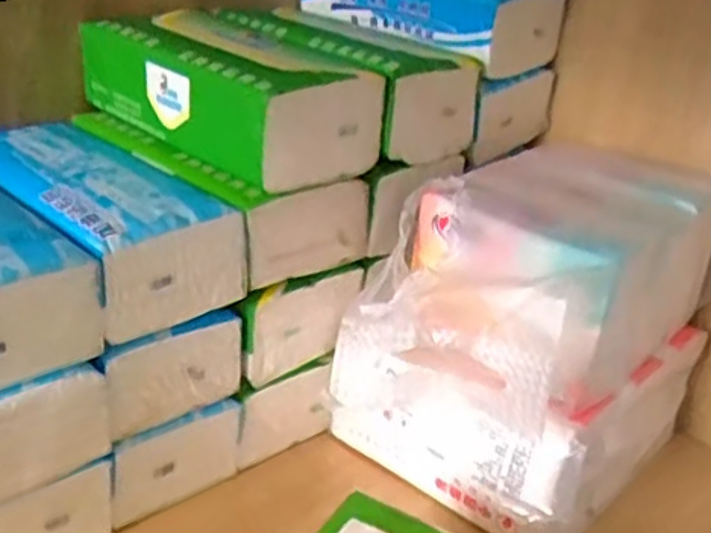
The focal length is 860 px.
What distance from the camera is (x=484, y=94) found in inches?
22.22

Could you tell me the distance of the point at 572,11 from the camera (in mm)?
597

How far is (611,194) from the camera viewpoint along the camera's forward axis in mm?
516

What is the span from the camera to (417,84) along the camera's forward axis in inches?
19.86

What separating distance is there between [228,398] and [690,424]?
1.068 feet

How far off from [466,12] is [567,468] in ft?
0.974

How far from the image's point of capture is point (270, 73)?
1.462 feet

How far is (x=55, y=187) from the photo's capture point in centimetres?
43.6

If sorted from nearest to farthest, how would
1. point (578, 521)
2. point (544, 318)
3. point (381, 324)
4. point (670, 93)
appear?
point (544, 318) → point (381, 324) → point (578, 521) → point (670, 93)

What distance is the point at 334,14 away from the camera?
0.628 meters

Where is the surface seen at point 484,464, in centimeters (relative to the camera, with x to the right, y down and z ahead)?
(7.1, 10.9, 47.1)

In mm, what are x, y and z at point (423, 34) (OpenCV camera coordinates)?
(46, -158, 583)

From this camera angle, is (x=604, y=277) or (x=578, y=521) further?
(x=578, y=521)

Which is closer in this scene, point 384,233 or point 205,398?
point 205,398

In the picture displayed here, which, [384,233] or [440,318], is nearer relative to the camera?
[440,318]

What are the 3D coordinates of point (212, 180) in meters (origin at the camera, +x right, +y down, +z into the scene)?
(-0.077, -0.046, 0.467)

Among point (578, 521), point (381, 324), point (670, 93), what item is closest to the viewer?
point (381, 324)

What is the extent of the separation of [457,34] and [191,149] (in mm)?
200

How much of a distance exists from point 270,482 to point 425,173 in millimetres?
211

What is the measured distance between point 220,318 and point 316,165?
9.8 cm

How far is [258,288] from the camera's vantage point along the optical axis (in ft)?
1.548

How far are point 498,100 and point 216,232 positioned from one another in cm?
23.8

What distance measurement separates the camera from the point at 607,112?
59.4 cm
